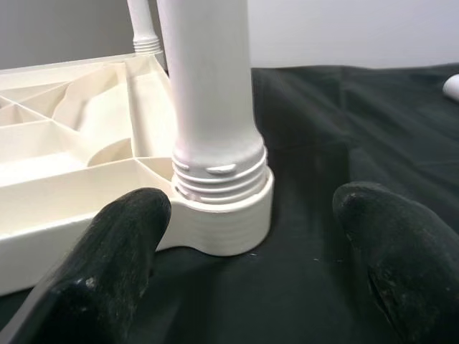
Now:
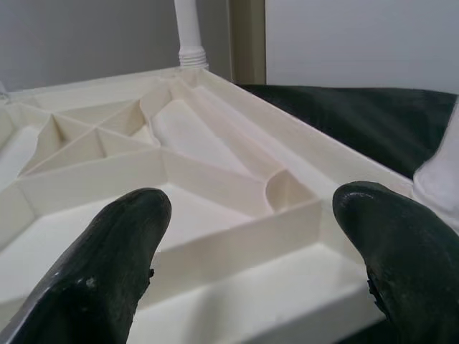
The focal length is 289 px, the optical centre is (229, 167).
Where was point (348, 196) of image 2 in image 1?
on the gripper
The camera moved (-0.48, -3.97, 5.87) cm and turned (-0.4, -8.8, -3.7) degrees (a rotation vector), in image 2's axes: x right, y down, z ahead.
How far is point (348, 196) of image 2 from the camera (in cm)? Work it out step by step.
In image 1: it moves with the camera, so can't triangulate
Depth ~ 8.9 cm
